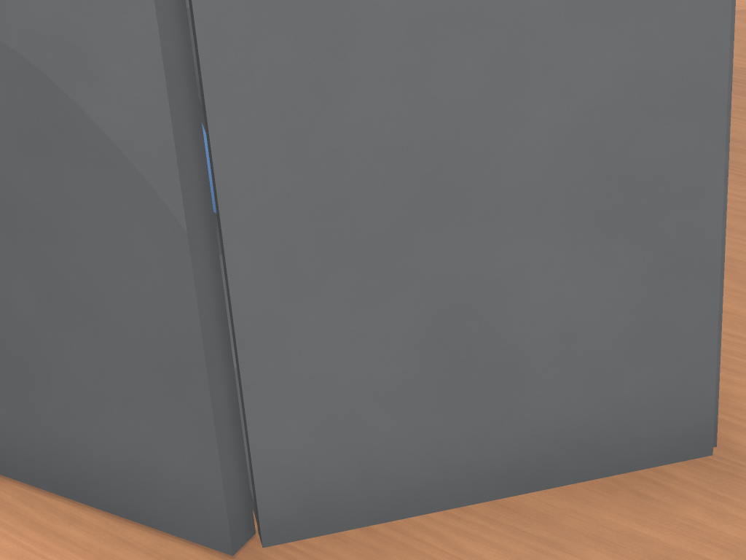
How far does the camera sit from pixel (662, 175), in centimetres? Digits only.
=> 54.0
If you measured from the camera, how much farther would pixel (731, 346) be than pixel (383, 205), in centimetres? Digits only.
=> 14.4
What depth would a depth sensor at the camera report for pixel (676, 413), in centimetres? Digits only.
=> 58.9
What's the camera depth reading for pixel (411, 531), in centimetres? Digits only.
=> 57.6
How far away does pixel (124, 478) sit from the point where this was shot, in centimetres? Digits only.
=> 57.8
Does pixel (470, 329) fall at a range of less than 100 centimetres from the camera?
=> Yep.
